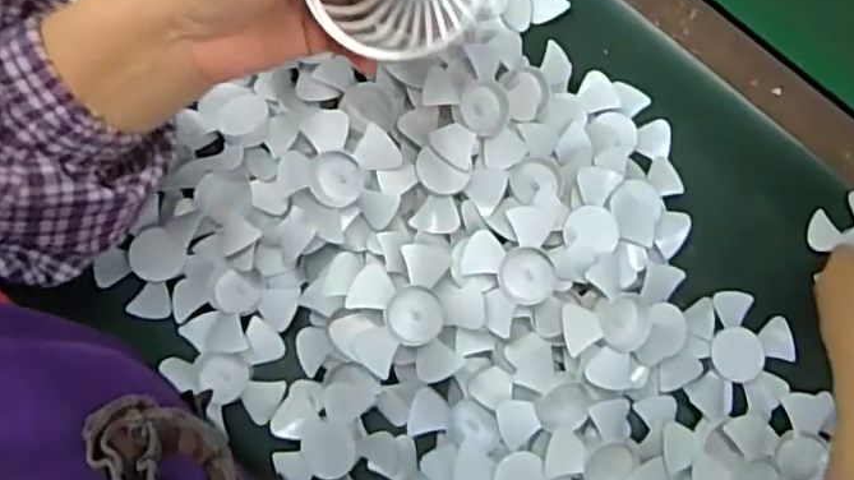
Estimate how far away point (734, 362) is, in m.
0.422
